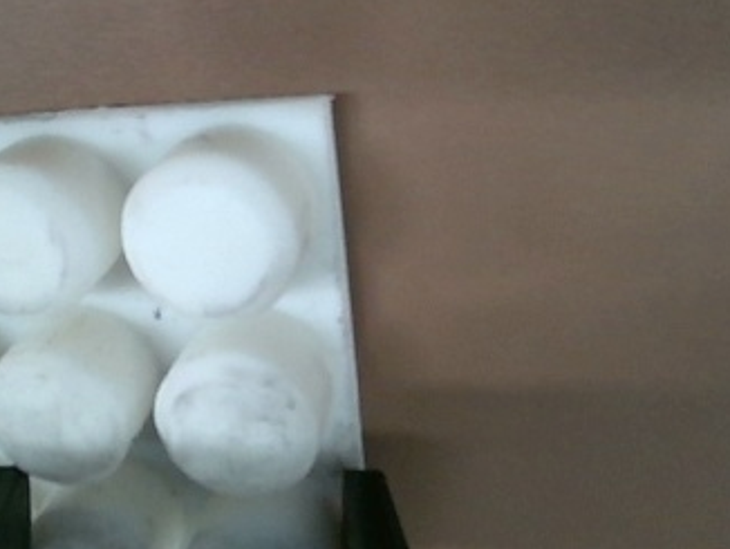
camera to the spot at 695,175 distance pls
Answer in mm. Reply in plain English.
The camera depth at the spot at 695,175 is 139 millimeters.

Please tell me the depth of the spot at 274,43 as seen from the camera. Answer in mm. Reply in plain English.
The depth of the spot at 274,43 is 135 millimeters.

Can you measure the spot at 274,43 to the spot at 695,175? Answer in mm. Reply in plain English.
A string stretched from the spot at 274,43 to the spot at 695,175 would measure 68 millimeters.

